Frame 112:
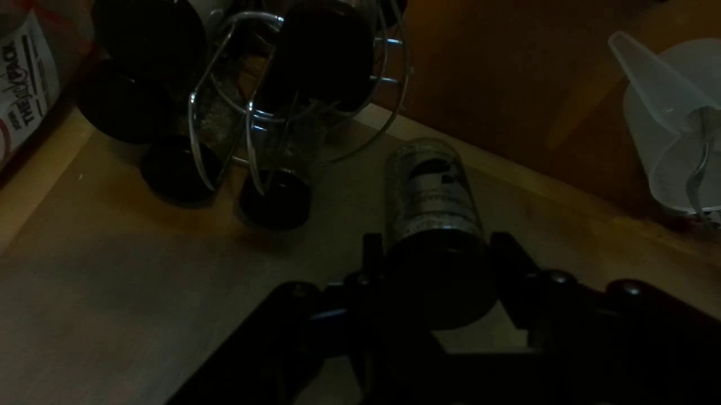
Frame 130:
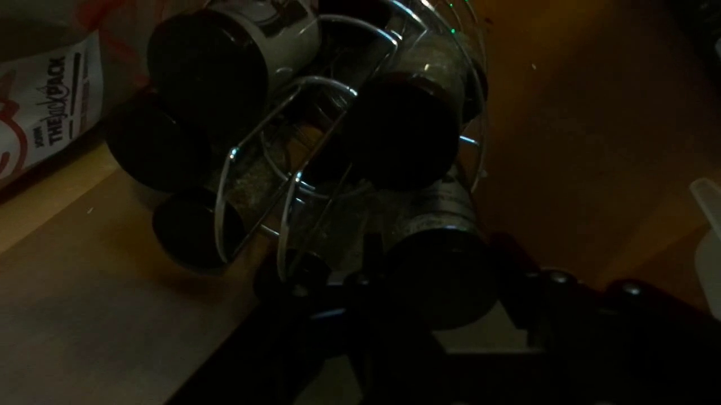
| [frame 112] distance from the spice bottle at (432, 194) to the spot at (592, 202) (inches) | 17.6 |
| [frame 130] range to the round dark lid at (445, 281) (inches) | 5.9 |
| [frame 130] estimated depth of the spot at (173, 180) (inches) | 7.6 |
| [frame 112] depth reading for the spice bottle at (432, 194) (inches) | 6.7 |
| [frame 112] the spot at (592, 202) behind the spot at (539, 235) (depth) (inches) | 2.9 |
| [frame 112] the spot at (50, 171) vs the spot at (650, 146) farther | spot at (650, 146) |
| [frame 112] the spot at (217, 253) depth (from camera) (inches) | 11.5 |
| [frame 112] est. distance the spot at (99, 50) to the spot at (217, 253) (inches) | 7.3 |
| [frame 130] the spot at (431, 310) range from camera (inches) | 6.2 |
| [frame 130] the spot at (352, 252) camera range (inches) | 9.1 |
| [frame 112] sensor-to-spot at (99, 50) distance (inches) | 12.6 |
